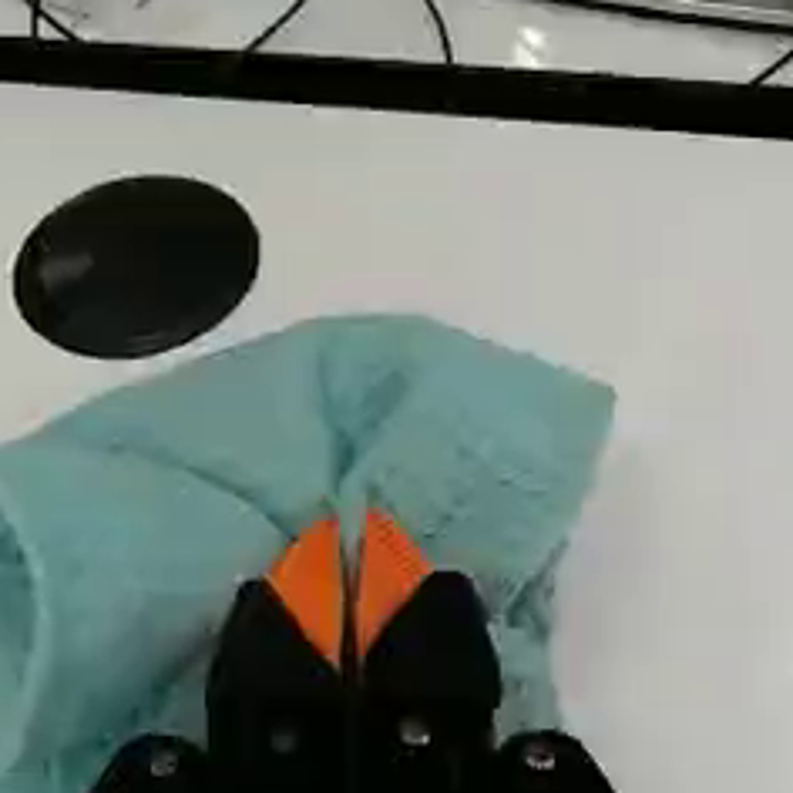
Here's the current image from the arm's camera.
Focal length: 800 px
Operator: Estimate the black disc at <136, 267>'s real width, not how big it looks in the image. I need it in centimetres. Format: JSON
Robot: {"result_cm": 8.7}
